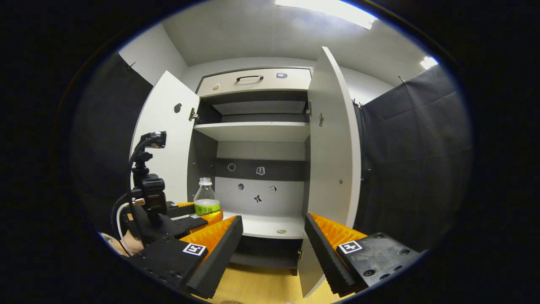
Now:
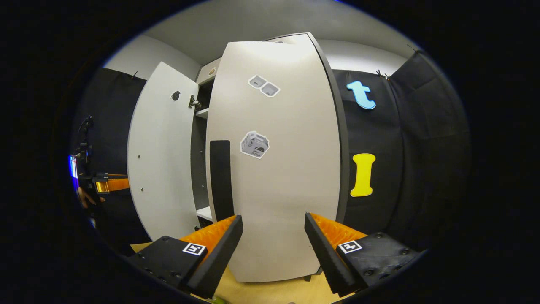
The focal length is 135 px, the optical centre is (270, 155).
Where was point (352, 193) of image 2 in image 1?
hidden
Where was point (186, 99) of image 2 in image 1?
[187, 112]
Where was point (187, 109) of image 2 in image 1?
[187, 122]
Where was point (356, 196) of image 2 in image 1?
hidden
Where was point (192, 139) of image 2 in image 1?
[189, 151]
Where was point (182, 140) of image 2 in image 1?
[181, 152]
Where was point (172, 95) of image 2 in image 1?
[174, 107]
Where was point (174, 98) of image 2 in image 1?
[176, 110]
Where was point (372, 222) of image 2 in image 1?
hidden
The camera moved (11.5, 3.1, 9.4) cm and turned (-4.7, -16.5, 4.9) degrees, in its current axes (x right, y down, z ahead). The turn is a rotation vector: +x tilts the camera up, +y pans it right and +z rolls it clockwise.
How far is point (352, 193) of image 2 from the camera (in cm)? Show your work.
Match in image 1: hidden, so can't triangulate
Depth by eye ~ 71.5 cm
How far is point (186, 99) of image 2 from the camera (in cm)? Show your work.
Match in image 1: (187, 112)
Lens distortion: too large to triangulate
Depth by eye ~ 40.1 cm
